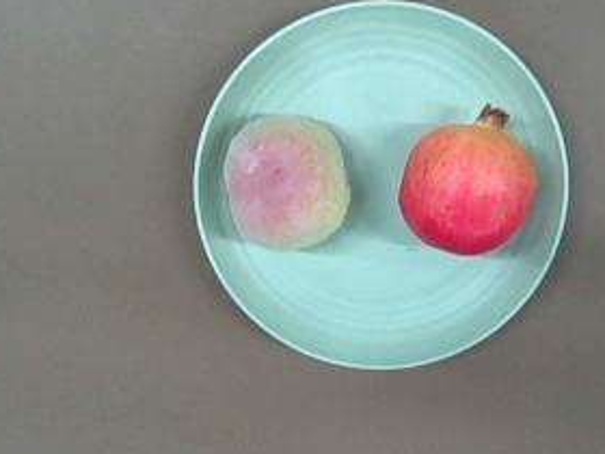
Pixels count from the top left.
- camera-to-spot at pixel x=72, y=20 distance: 20.5 inches.
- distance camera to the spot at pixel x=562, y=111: 20.1 inches.
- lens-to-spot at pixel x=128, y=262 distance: 21.7 inches.
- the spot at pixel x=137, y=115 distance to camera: 20.9 inches.
